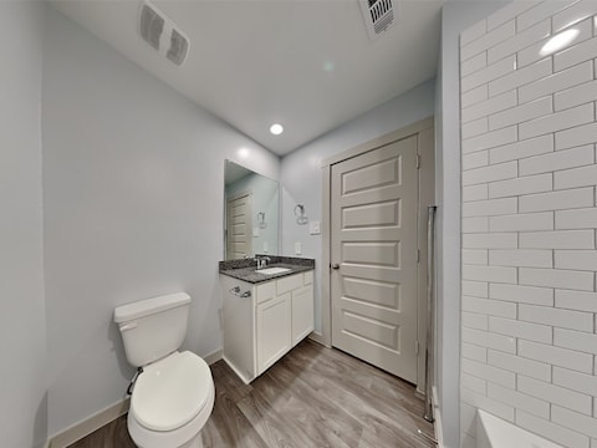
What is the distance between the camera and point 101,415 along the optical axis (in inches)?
39.3

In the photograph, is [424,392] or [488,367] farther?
[424,392]

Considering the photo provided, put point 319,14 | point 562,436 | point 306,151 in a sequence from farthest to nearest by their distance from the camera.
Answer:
point 306,151
point 319,14
point 562,436

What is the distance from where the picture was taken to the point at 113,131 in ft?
3.44

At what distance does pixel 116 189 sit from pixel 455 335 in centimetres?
197

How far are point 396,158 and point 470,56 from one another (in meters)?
0.69

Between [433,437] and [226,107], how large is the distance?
8.37 ft

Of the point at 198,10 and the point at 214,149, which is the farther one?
the point at 214,149

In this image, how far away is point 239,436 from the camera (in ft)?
3.54

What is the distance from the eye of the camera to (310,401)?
53.2 inches

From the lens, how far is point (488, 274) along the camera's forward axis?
98cm

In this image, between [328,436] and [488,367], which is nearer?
[488,367]

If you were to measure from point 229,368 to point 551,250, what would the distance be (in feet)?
6.49

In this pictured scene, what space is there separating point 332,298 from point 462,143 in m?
1.47

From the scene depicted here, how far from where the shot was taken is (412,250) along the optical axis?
160 cm

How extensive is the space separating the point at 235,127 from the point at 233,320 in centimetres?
171

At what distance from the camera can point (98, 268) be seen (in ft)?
3.24

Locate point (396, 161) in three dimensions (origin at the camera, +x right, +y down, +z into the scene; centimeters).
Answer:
(70, -49, 167)

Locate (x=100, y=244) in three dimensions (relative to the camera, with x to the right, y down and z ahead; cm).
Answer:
(-117, 12, 99)

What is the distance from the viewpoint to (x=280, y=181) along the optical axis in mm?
2332

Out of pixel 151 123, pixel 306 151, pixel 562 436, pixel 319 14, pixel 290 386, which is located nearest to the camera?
pixel 562 436

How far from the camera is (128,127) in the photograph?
1117 mm

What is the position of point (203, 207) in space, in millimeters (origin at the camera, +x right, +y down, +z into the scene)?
(-840, -142, 1563)
